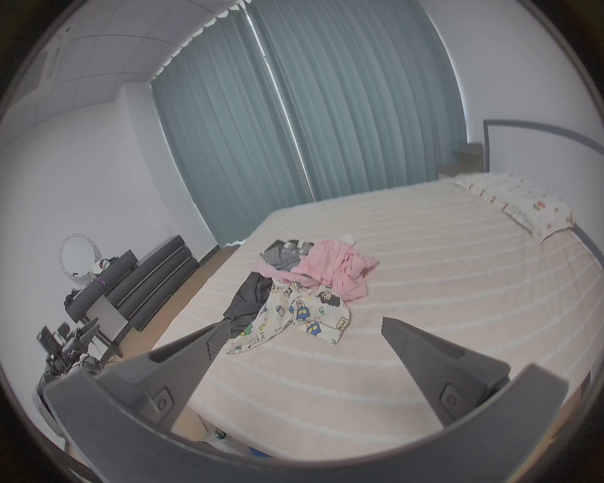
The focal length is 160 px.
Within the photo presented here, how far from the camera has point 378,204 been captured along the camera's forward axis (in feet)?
3.188

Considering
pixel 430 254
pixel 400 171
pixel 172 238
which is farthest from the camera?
pixel 172 238

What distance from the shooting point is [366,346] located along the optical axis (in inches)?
12.53

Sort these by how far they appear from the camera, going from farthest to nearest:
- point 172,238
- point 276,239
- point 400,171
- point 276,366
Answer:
point 172,238 → point 400,171 → point 276,239 → point 276,366

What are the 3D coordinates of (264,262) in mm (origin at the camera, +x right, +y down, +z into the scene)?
(-135, 74, 581)

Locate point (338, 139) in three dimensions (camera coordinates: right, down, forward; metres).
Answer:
(0.331, -0.917, 1.290)

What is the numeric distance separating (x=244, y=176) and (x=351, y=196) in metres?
1.210

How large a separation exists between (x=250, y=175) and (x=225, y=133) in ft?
1.866

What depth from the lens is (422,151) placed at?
1.148m

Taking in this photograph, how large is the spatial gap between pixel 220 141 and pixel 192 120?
20.54 inches

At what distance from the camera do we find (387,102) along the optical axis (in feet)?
3.317

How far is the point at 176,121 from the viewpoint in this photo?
1.463 m

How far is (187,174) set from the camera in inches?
73.22

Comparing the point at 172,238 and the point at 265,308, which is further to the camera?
the point at 172,238

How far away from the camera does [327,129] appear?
1269 millimetres

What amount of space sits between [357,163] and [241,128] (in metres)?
1.225

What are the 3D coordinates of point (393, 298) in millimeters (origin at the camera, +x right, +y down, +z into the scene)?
(247, 153, 389)

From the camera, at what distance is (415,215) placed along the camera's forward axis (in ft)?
2.342

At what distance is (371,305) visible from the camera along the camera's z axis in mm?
403

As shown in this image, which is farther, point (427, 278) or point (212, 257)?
point (212, 257)

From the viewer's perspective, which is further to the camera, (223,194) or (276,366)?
(223,194)

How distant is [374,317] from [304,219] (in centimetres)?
86.2

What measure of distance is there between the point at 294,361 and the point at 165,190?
2.406 m
